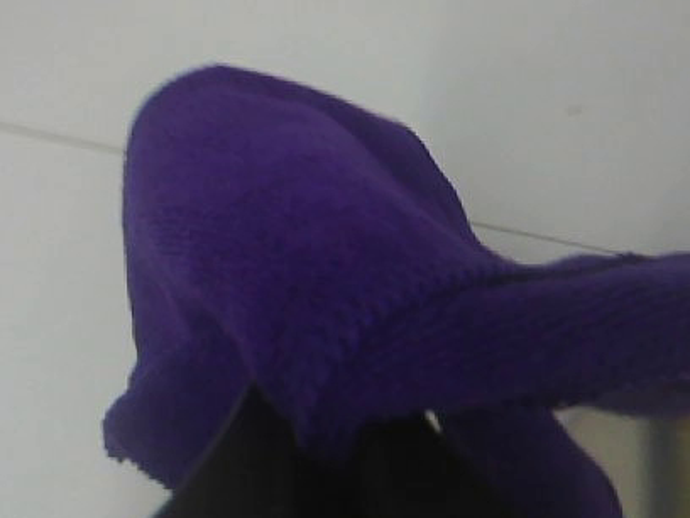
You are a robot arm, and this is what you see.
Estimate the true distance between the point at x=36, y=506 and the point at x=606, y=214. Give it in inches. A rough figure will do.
About 15 in apart.
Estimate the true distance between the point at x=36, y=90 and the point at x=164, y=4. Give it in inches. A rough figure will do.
About 4 in apart.
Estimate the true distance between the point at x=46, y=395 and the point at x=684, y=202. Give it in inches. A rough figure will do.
About 16 in apart.
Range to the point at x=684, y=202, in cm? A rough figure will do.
It's roughly 56 cm from the lens.
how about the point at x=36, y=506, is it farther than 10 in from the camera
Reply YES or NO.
YES
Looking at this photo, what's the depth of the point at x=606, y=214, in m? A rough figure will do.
Roughly 0.55 m.
